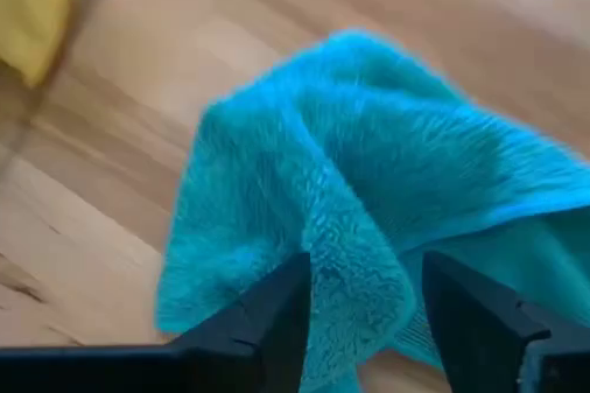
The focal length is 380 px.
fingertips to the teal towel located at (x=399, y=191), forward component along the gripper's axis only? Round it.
2 cm

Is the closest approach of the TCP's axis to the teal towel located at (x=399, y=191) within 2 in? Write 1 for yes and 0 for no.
1

